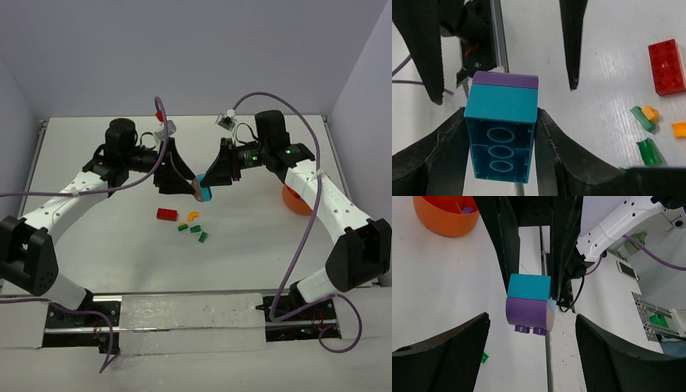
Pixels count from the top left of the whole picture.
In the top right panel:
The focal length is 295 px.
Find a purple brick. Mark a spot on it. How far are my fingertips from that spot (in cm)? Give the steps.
Where the fingertips would meet: at (501, 114), depth ≈ 14.9 cm
Purple brick: at (504, 79), depth ≈ 13.9 cm
Forward = object depth - fingertip depth = 13.9 - 14.9 = -1.0 cm
Right of the fingertips ≈ 0.2 cm
Down from the fingertips ≈ -1.8 cm
Total distance = sqrt(forward^2 + right^2 + down^2) = sqrt((-1.0)^2 + 0.2^2 + (-1.8)^2) = 2.1 cm
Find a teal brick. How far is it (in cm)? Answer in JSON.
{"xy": [499, 131], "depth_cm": 14.1}
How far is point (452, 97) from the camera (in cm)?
63.2
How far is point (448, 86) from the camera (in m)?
0.666
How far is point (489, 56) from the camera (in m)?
0.574
